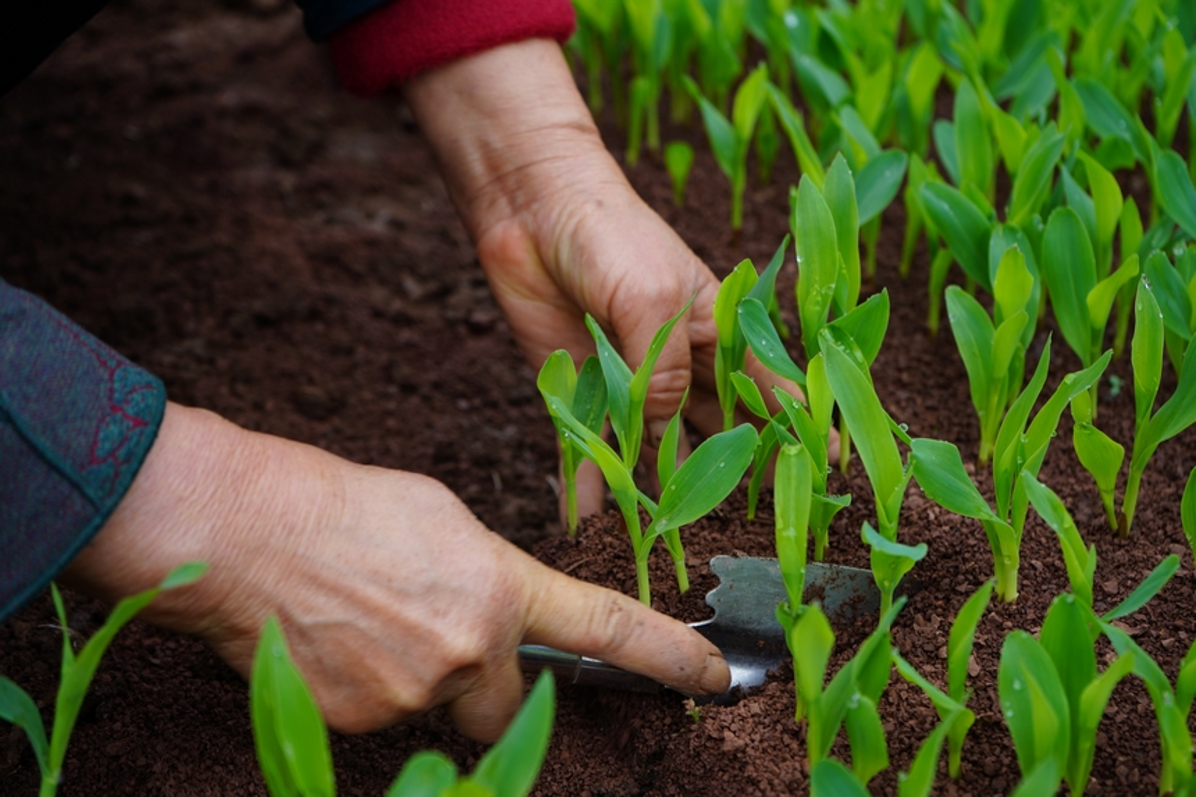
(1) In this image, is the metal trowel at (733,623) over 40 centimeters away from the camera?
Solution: Yes.
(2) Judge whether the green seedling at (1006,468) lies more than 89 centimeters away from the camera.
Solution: No.
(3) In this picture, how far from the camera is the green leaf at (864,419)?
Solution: 53.0 centimeters.
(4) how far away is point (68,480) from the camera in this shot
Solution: 47.9 centimeters.
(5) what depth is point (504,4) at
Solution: 68.8 centimeters.
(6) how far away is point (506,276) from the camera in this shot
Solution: 71.1 centimeters.
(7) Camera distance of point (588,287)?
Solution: 65.2 centimeters.
